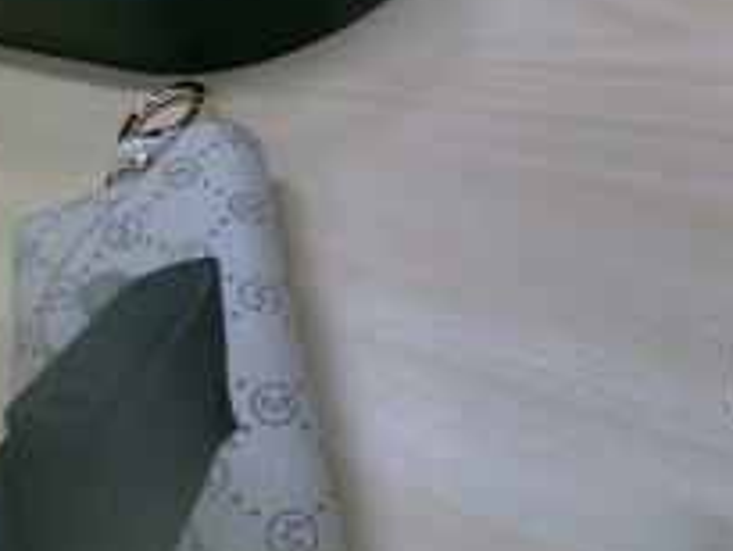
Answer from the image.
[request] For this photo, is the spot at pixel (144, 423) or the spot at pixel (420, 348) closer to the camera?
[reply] The spot at pixel (144, 423)
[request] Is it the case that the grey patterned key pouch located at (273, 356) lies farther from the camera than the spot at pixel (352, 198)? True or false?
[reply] False
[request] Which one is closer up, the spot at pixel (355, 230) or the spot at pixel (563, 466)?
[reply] The spot at pixel (563, 466)
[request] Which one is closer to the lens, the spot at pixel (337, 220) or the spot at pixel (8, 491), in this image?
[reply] The spot at pixel (8, 491)
